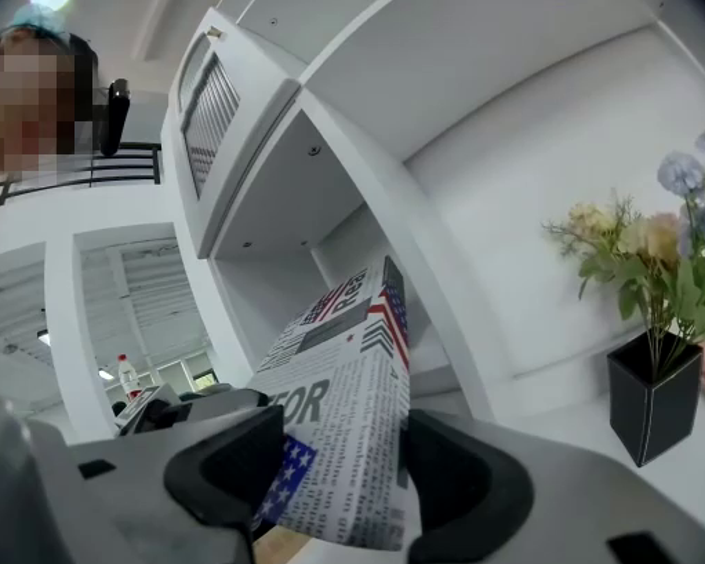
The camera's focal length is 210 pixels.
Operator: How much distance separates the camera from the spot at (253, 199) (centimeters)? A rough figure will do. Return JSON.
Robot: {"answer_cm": 24}
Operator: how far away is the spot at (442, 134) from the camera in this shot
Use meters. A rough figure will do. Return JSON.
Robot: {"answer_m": 0.30}
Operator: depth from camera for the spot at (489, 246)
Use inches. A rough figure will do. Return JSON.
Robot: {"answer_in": 12}
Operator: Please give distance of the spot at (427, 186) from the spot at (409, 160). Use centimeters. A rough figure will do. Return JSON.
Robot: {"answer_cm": 6}
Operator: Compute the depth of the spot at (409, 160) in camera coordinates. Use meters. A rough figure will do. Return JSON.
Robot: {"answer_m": 0.34}
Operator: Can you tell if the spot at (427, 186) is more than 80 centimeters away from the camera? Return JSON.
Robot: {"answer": false}
